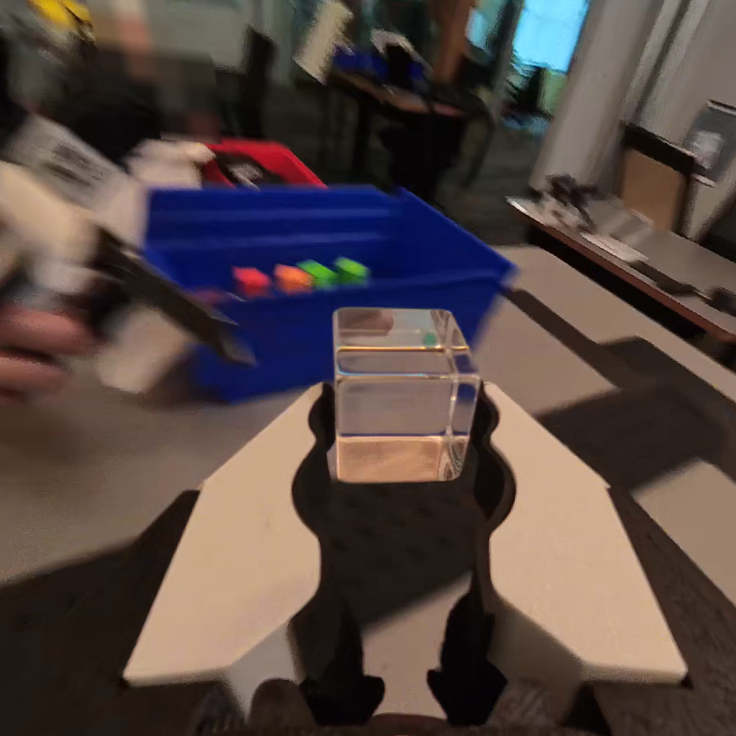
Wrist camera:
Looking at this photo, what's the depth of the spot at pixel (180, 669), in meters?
About 0.06 meters from the camera.
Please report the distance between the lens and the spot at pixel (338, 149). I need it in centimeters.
Approximately 498 centimeters.
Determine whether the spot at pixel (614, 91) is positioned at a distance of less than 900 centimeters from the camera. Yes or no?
yes
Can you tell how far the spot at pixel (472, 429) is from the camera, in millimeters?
About 125 millimeters from the camera.
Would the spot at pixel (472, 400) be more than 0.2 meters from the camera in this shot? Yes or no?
no
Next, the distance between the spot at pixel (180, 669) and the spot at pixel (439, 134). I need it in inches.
~148 inches
